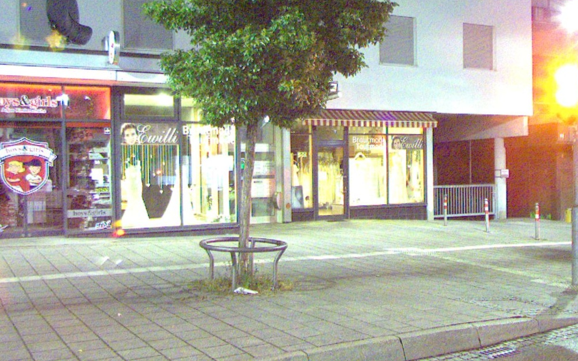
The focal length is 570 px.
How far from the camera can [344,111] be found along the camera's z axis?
1734cm

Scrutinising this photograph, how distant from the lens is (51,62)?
10.5 meters

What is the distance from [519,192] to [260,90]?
1886 cm

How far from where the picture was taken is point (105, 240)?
10.7 metres

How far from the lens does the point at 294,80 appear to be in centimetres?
647

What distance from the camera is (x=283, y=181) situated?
1682 centimetres

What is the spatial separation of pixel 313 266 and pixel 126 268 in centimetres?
287

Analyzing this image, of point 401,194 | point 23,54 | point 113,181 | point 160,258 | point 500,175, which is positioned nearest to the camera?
point 160,258

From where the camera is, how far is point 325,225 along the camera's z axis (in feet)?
49.6

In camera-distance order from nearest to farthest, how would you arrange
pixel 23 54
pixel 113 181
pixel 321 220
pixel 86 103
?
pixel 23 54 < pixel 113 181 < pixel 86 103 < pixel 321 220

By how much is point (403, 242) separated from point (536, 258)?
8.51 feet

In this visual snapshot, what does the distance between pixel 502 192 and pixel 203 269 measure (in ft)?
54.5

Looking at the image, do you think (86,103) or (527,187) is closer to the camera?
(86,103)

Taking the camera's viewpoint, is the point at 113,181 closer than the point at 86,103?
Yes

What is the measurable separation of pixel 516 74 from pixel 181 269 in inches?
632

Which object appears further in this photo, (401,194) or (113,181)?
(401,194)

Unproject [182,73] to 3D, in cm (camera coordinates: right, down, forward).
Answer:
(-127, -123, 673)

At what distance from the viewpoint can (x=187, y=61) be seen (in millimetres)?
6544

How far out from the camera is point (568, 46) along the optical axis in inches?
341

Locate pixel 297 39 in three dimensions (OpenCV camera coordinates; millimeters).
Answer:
(94, -1558, 6495)

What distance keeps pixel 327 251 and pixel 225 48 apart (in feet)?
16.7

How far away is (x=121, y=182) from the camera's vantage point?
46.8ft

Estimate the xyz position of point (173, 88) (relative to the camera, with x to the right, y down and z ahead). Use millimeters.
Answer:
(-1610, -1226, 7844)
